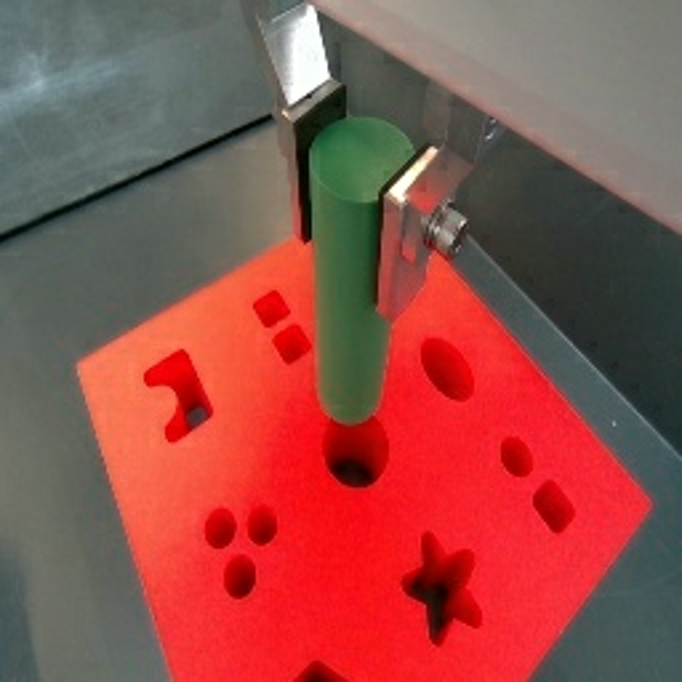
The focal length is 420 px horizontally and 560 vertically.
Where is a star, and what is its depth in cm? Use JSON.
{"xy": [440, 582], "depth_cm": 22.0}
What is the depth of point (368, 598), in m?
0.188
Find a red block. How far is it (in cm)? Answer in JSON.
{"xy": [459, 531], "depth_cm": 20.4}
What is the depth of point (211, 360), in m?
0.242
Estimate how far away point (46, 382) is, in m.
0.283
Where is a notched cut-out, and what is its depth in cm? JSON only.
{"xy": [177, 374], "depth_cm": 25.2}
